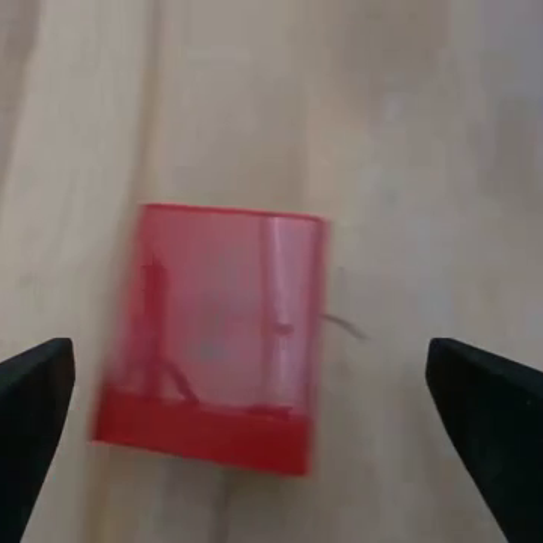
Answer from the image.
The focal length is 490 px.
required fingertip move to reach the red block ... 0.3 inches to the left, 0.4 inches up and 0.4 inches back
